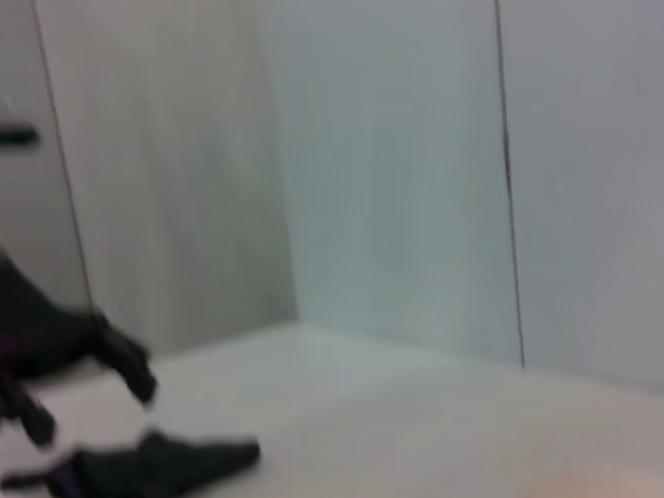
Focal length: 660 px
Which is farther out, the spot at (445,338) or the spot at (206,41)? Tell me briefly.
That would be the spot at (206,41).
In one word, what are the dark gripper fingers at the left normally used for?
Grasping
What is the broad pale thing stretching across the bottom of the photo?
A flat white surface
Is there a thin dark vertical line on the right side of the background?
Yes, there is
